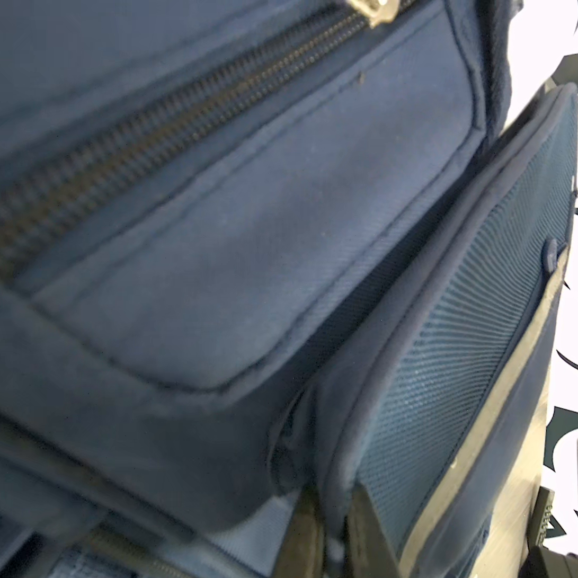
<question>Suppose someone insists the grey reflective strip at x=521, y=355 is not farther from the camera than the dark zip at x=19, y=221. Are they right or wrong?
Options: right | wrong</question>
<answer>wrong</answer>
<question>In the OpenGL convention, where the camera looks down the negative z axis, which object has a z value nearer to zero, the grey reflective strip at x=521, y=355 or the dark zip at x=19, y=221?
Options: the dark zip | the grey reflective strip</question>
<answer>the dark zip</answer>
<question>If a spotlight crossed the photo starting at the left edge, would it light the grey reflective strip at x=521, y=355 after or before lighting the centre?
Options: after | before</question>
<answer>after</answer>
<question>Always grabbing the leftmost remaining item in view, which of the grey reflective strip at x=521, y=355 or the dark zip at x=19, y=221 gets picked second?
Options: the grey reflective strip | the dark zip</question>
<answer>the grey reflective strip</answer>
